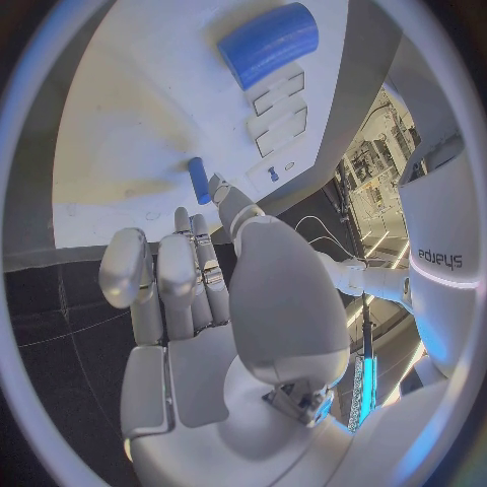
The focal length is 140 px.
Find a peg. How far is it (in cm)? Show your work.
Pixel: (198, 180)
Opposite edges: (193, 159), (206, 203)
Apparent size = √((206 − 193)² + (203 − 159)²) = 46 px
Physical size ≈ 4.4 cm
Depth = focal length × physical size ÷ apparent size = 140 × 4.4 ÷ 46 = 13.4 cm
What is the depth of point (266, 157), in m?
0.20
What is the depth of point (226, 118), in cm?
11.4
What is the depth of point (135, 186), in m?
0.13
